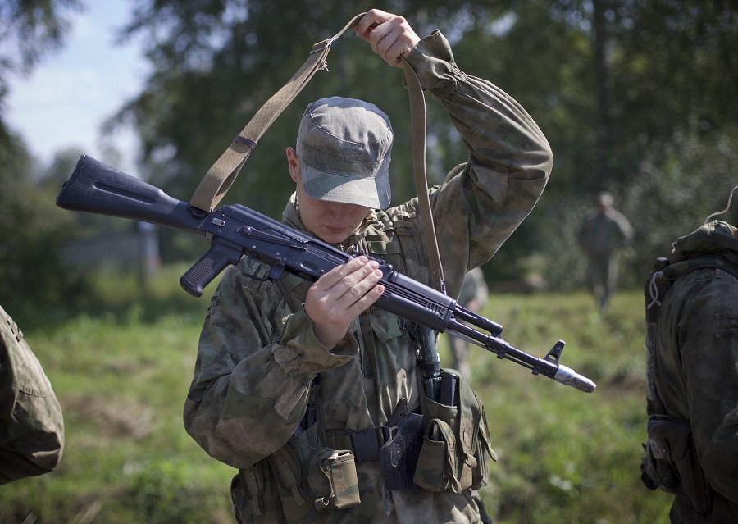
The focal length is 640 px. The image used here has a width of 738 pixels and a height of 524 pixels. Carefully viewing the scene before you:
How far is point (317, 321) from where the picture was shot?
1.80m

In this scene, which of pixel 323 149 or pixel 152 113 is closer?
pixel 323 149

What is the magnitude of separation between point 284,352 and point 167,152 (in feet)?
74.0

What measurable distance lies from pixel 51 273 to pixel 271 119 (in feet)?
54.7

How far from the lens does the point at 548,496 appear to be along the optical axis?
16.3ft

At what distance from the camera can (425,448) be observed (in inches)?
80.3

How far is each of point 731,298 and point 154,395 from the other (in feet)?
23.4

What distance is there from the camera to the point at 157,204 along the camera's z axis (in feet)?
7.16

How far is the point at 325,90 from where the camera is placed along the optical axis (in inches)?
666

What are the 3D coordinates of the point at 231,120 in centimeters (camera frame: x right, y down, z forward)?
(-380, -393, 1778)

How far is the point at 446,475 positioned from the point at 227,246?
1041 millimetres

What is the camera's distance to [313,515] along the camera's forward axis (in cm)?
204

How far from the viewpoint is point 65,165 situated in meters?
79.6

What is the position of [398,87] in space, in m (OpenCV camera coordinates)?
(0.81, -4.71, 17.33)

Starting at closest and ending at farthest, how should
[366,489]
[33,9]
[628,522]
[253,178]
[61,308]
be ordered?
[366,489] → [628,522] → [33,9] → [61,308] → [253,178]

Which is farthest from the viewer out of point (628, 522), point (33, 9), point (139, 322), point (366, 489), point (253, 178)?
point (253, 178)

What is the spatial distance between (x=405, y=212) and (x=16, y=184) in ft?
57.3

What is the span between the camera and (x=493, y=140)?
7.11 feet

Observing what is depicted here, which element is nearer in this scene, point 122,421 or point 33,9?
point 122,421

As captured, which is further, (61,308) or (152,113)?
(152,113)

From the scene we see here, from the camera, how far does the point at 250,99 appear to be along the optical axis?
57.7 feet

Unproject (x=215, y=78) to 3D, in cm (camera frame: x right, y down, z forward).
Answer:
(-423, -505, 1767)

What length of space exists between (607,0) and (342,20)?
745 centimetres
